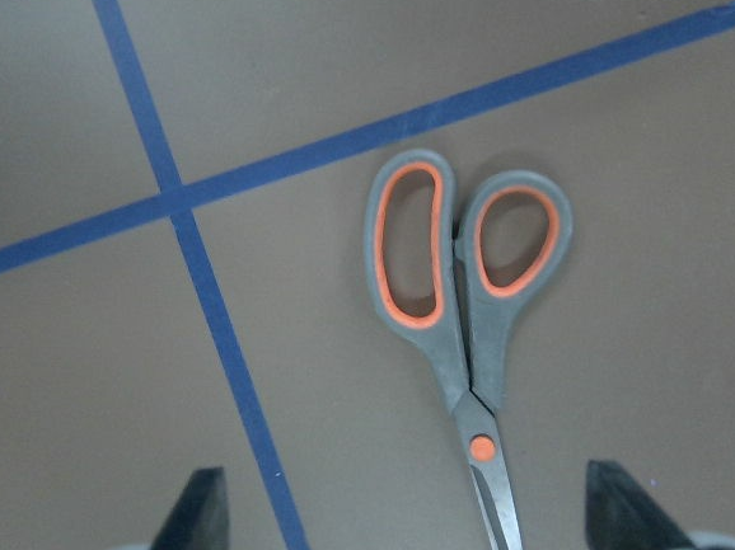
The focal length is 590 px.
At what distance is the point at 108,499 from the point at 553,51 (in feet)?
0.870

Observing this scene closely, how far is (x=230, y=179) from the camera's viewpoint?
0.782 feet

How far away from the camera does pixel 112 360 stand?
0.832ft

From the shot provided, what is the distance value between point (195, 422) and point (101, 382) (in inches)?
1.76

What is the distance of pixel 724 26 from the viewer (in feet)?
0.707

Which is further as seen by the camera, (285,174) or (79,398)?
(79,398)

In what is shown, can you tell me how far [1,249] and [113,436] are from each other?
94mm

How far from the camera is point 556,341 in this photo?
23.7 cm

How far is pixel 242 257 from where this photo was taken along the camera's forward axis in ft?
0.796

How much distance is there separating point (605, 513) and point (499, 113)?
14.8 centimetres

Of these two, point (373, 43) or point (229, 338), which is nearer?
point (373, 43)

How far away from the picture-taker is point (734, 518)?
0.789ft

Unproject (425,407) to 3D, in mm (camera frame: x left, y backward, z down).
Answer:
(-24, -245, 55)

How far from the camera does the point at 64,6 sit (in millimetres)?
235

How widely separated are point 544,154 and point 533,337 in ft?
0.236

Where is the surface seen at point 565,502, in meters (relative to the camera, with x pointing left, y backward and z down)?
(-0.081, -0.246, 0.094)

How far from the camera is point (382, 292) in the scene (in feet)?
0.770

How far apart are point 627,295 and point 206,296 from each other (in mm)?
169

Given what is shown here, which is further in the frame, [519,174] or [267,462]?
[267,462]

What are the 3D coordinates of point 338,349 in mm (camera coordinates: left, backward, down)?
(12, -245, 31)

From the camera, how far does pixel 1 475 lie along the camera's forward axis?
266 millimetres
